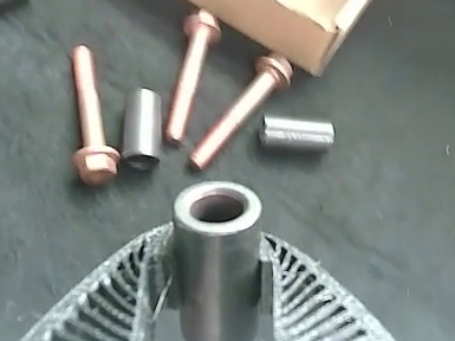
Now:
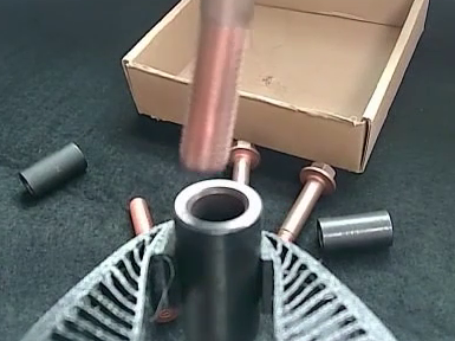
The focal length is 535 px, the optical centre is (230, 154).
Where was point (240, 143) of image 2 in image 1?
[204, 16]
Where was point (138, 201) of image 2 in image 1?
[84, 51]
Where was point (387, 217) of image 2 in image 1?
[330, 127]
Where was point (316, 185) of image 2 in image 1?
[270, 79]
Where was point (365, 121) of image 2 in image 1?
[338, 30]
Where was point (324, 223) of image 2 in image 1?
[269, 119]
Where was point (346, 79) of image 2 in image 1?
out of view
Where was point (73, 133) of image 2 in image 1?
out of view
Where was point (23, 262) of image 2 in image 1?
out of view
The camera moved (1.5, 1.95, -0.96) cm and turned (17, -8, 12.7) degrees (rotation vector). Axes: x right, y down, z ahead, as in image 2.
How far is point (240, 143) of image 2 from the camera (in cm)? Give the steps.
Same point in image 1: (204, 16)
Lens distortion: small
Corrected for the turn = (204, 16) rotated by (-17, 8, -12.7) degrees = (267, 177)
Disparity in y = 177 - 143 = 34 px
Pixels from centre = 177 - 154 = 23 px
Depth = (focal length * move down - pixels from centre * move ahead) / disparity = (535 * 1.95 - 23 * (-0.96)) / 34 = (1043.25 - (-22.08)) / 34 = 1065.33 / 34 = 31.3 cm
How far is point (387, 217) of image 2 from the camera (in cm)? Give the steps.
Same point in image 1: (330, 127)
Lens distortion: small
Corrected for the turn = (330, 127) rotated by (-17, 8, -12.7) degrees = (422, 258)
Disparity in y = 258 - 217 = 41 px
Pixels from centre = 258 - 154 = 104 px
Depth = (focal length * move down - pixels from centre * move ahead) / disparity = (535 * 1.95 - 104 * (-0.96)) / 41 = (1043.25 - (-99.84)) / 41 = 1143.09 / 41 = 27.9 cm
